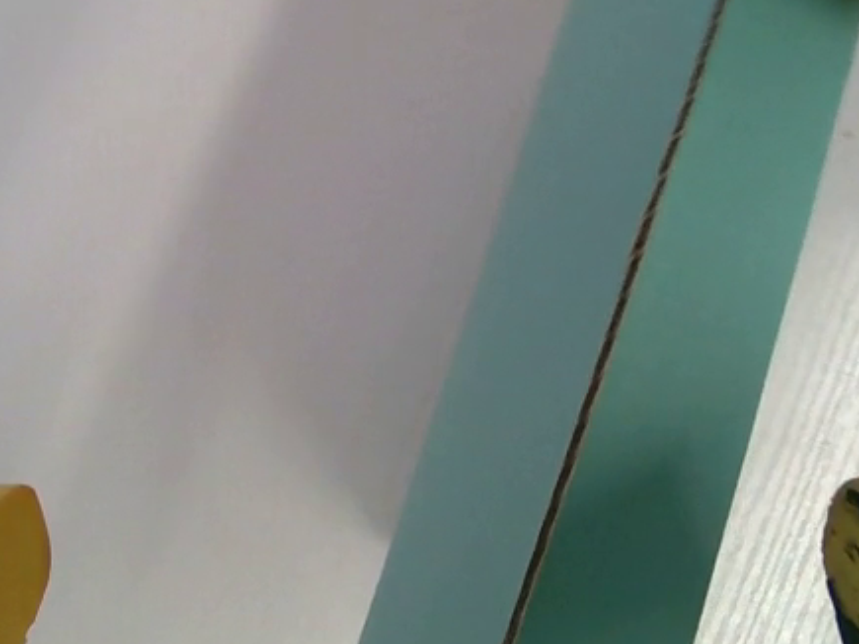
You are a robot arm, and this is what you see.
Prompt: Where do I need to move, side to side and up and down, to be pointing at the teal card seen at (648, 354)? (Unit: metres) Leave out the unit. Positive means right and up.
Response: 0.031, 0.006

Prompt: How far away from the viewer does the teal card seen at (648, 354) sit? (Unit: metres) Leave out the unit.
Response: 0.114

